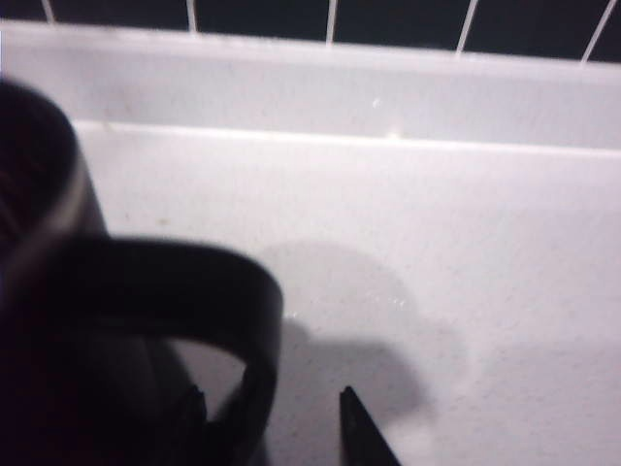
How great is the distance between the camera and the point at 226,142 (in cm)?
27.3

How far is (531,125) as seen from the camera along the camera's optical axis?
0.280 meters

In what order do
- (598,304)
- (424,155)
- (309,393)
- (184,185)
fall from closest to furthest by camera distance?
(309,393), (598,304), (184,185), (424,155)

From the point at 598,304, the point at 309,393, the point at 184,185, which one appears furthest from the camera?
the point at 184,185

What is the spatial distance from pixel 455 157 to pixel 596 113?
0.294ft

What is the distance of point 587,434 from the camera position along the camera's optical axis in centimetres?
15.5

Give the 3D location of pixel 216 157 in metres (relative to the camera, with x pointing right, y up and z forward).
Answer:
(-0.059, 0.044, 0.260)

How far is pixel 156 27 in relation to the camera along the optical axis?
24.9 centimetres

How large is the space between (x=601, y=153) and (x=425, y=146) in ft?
0.389

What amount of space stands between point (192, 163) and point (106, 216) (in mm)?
58

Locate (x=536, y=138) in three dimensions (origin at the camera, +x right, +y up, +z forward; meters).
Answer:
(0.142, 0.060, 0.286)

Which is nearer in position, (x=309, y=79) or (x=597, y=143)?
(x=309, y=79)

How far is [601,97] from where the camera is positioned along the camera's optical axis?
268 millimetres

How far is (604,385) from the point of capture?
0.556ft

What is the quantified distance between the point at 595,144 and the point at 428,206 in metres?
0.137

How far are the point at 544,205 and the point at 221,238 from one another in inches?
7.09

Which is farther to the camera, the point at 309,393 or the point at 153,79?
the point at 153,79

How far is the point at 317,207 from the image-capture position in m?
0.235

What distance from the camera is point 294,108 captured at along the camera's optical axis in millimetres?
269

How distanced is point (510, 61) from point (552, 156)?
0.070 m

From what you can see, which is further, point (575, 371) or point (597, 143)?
point (597, 143)

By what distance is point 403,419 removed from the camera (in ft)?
0.506

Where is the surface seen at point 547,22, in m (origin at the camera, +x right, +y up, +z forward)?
(0.132, 0.119, 0.252)
